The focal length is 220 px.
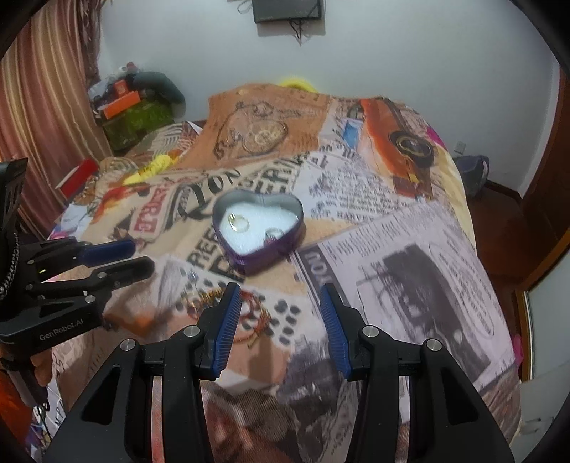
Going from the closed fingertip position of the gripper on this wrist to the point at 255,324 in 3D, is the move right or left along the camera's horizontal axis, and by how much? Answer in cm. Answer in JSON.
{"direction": "left", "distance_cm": 2.0}

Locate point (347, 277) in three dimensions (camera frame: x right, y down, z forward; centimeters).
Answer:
(6.8, 4.1, 20.2)

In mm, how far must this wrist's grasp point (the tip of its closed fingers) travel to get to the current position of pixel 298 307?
67

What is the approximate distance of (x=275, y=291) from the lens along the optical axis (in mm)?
203

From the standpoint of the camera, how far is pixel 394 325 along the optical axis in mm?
162

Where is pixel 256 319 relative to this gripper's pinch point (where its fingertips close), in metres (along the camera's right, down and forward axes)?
(-0.020, 0.036, 0.052)

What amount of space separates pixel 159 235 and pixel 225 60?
57.51 inches

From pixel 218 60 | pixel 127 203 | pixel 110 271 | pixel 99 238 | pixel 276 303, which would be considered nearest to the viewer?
pixel 110 271

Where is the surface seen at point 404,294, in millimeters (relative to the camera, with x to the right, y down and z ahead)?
(121, 56, 180)

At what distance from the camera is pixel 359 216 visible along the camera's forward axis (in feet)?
0.855

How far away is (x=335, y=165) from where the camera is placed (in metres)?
0.400

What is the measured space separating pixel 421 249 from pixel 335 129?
41.2 centimetres

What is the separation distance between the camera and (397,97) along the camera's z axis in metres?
1.033

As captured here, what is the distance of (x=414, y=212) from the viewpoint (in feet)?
0.839

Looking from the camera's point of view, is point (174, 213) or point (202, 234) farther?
point (174, 213)

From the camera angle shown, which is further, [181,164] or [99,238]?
[181,164]

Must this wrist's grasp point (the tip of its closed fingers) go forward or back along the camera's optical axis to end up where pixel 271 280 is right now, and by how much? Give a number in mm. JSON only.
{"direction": "forward", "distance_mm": 83}

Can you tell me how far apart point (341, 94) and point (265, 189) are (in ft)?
4.136

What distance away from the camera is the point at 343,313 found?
89 mm

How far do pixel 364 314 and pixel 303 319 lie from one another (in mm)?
54

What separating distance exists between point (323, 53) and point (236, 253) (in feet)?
4.536

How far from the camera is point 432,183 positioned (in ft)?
1.454

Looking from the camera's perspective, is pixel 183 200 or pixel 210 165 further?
pixel 210 165

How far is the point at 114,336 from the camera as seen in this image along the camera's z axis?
0.148 metres

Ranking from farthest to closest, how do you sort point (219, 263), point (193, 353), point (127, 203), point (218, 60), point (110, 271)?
point (218, 60)
point (127, 203)
point (219, 263)
point (110, 271)
point (193, 353)

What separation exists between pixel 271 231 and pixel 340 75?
133.7 centimetres

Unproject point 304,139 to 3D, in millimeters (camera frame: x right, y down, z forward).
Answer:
(64, -231, 489)
